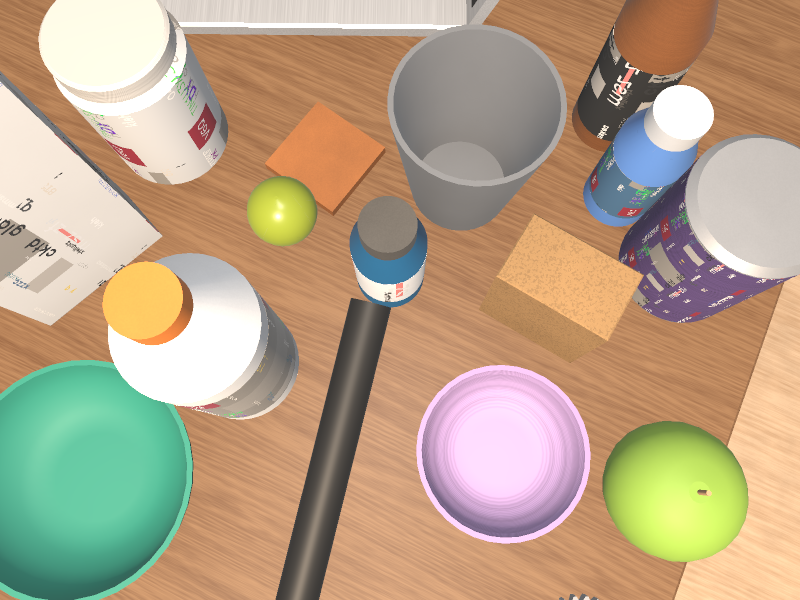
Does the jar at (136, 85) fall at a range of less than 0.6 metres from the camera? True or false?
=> true
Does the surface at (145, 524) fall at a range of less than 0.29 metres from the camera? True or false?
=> false
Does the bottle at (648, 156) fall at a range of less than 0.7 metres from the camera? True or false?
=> true
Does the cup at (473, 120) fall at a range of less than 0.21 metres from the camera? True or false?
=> false
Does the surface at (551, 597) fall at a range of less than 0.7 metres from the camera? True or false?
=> true
